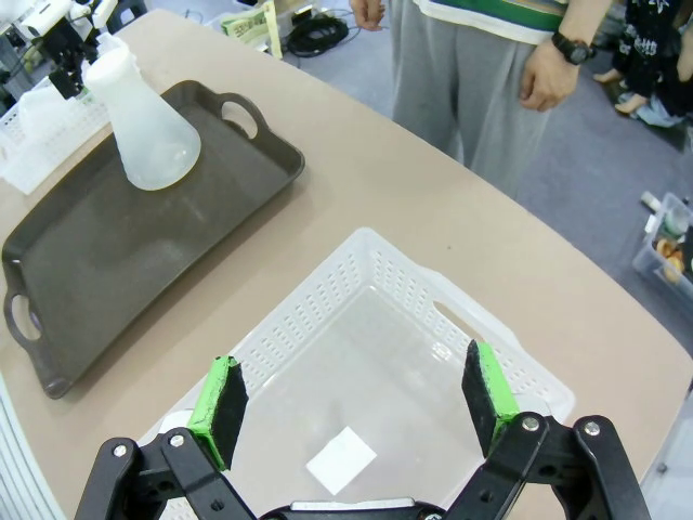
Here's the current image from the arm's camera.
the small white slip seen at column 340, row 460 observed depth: 30.5 cm
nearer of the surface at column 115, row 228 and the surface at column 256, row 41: The surface at column 115, row 228
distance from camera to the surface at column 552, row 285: 35.4 cm
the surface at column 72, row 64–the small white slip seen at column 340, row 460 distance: 60.4 cm
